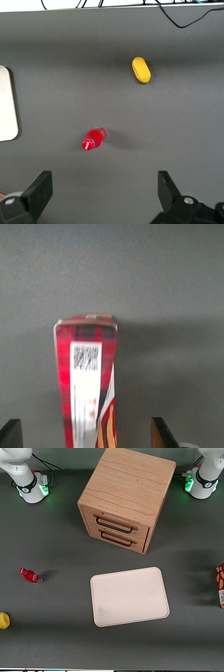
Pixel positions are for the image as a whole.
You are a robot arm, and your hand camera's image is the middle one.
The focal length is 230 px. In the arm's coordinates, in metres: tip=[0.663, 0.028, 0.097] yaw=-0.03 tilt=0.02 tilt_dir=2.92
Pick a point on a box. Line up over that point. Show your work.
Box: at (85, 362)
Going straight down, the gripper lands at: (84, 420)
Gap right in the image ≈ 0.003 m
Gap up in the image ≈ 0.046 m
Image right, in the arm's axes = (cos(yaw), sin(yaw)) = (cos(-0.03), sin(-0.03)) = (1.000, -0.030)
Image up, in the arm's axes = (-sin(yaw), cos(yaw)) = (0.030, 1.000)
Move = gap right × image right + gap up × image up = 0.003 × (1.000, -0.030) + 0.046 × (0.030, 1.000) = (0.004, 0.046) m
Goal = tip + move = (0.663, 0.028) + (0.004, 0.046) = (0.667, 0.074) m
Distance to move = √(0.004² + 0.046²) = 0.046 m
Lined up before the move (within 0.02 m)? 0.046 ≥ 0.02, so no
